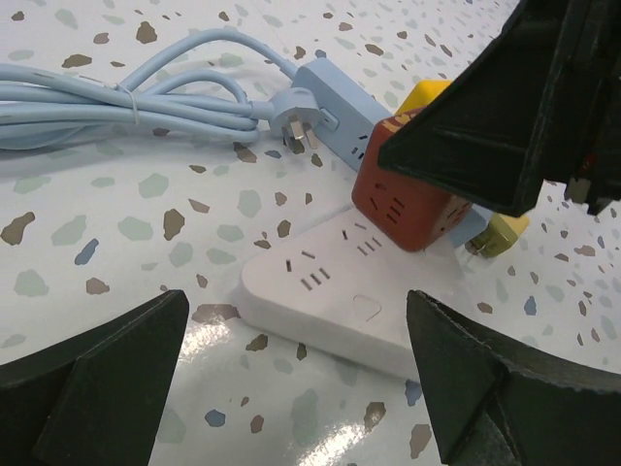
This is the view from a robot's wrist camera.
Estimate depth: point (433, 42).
About 439 mm.
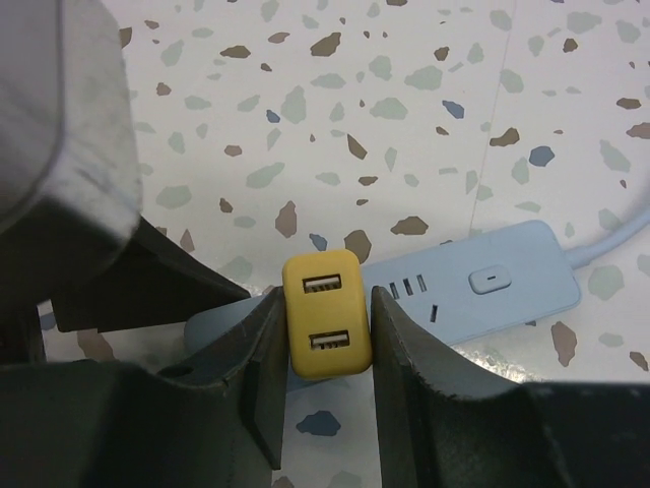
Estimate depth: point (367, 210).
About 197 mm.
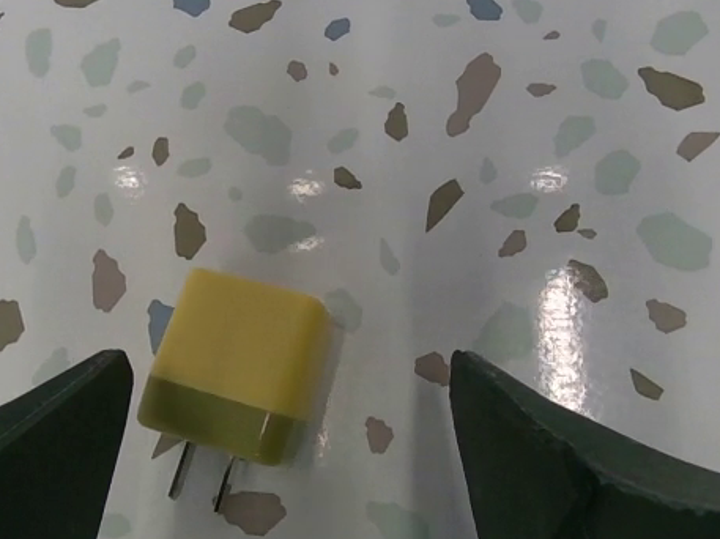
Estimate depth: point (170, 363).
About 158 mm.
